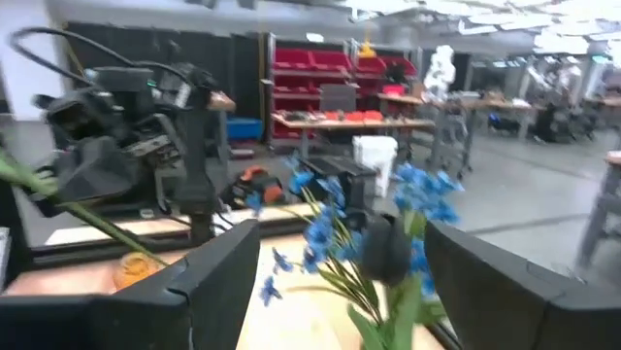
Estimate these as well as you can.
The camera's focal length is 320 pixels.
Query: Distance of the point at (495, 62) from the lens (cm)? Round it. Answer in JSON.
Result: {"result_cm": 501}
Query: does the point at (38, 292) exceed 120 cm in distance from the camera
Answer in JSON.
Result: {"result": false}
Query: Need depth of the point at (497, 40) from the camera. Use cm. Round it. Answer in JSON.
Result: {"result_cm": 495}
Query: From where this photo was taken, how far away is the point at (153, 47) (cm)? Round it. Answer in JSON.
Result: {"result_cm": 418}
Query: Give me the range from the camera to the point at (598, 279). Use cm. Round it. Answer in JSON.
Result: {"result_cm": 209}
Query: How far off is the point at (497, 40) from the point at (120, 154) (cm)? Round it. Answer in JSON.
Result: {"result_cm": 597}
